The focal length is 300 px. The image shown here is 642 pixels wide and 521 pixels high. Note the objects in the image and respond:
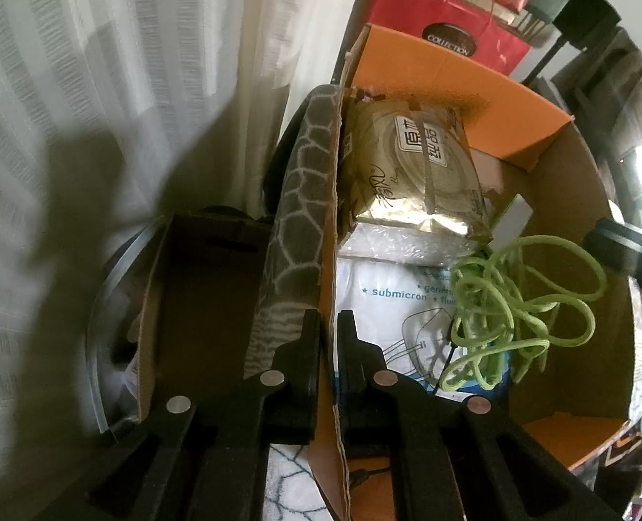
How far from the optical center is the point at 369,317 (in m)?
0.193

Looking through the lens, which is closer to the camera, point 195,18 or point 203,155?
point 195,18

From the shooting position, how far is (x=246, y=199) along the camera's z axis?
0.425m

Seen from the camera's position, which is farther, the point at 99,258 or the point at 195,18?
the point at 99,258

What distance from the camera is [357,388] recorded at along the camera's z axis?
0.079 meters

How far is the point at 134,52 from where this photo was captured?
0.161 meters

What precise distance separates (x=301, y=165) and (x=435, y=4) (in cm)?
43.6

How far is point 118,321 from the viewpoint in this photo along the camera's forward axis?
34.3cm

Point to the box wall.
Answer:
[330, 232]

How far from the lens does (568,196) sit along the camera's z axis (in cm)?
22.1

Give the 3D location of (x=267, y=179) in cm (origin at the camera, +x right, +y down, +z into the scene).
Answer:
(-7.2, -10.9, 39.4)

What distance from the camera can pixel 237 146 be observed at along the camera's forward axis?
0.338 metres

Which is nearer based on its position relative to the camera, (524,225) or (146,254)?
(524,225)

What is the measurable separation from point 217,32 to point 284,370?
24.7 centimetres

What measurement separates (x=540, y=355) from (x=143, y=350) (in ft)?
1.330

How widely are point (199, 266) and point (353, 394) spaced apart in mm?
400

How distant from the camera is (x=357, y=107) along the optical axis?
19.9 centimetres

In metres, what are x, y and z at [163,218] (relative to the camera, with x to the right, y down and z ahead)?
(-0.203, -0.052, 0.347)
